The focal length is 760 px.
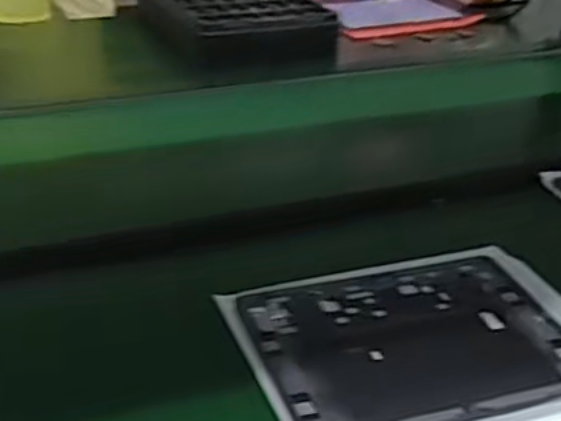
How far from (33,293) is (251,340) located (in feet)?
0.944

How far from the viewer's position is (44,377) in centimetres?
74.7

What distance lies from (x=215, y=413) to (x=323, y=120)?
2.167 feet

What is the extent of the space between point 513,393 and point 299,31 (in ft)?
2.192

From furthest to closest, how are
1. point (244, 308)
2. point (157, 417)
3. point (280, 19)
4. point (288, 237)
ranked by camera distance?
point (280, 19) > point (288, 237) > point (157, 417) > point (244, 308)

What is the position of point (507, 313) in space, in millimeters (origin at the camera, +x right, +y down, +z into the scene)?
(191, 88, 670)

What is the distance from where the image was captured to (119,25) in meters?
1.979

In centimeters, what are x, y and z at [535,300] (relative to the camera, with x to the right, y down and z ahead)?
(21.8, 7.8, 68.2)

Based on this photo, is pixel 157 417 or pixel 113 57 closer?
pixel 157 417

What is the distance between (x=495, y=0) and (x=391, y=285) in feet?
2.909

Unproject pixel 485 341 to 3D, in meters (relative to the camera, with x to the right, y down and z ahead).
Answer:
(0.166, 0.107, 0.641)

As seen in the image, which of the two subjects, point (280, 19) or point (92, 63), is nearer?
point (280, 19)

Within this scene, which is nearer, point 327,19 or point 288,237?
point 288,237

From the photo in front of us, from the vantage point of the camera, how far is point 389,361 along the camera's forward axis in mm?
606

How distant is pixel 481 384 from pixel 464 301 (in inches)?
3.69

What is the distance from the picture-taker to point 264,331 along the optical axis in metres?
0.615

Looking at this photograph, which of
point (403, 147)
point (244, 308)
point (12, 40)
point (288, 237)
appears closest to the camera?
point (244, 308)

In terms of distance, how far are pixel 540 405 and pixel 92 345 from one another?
1.419ft

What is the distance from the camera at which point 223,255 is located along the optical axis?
0.833 metres

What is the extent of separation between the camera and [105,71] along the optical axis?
2.017m

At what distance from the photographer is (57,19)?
1.894 metres

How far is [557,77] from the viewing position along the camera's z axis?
4.208ft

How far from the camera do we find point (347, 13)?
1.485 meters
